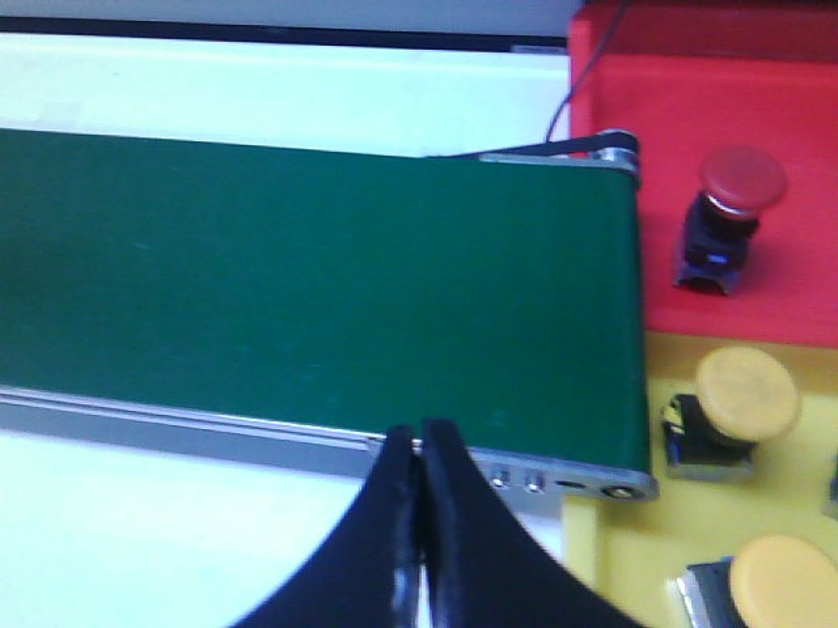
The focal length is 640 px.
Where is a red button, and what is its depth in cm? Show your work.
Location: (743, 177)
Endpoints: (716, 150), (768, 205)
Apparent size = √((768 - 716)² + (205 - 150)²) = 76 px
Real size ≈ 3.6 cm
Depth = focal length · real size / apparent size = 640 · 3.6 / 76 = 30.3 cm
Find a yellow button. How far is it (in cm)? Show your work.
Location: (746, 391)
Endpoints: (748, 347), (748, 440)
Apparent size = 440 - 347 = 93 px
Real size ≈ 3.7 cm
Depth = focal length · real size / apparent size = 640 · 3.7 / 93 = 25.5 cm
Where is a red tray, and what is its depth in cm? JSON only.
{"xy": [699, 77], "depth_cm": 44.0}
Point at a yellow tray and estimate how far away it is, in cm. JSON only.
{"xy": [630, 550], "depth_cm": 29.5}
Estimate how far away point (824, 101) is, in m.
0.422
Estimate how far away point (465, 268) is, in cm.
29.5
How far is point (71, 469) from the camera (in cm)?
33.4
